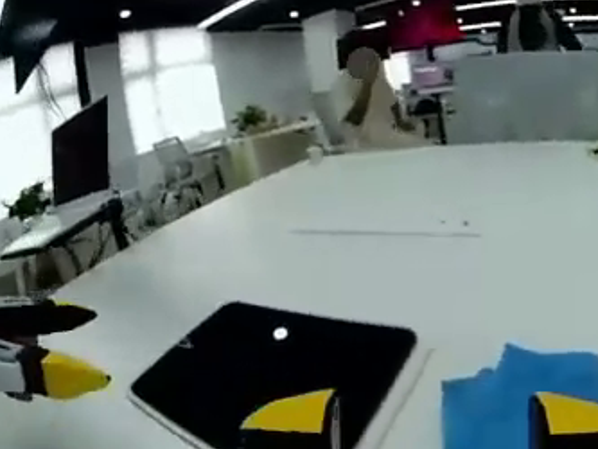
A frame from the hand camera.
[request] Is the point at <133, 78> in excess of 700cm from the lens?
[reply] No
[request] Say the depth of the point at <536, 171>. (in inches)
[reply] 22.4
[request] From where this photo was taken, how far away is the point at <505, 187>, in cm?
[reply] 53.1
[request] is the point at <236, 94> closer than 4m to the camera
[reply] No
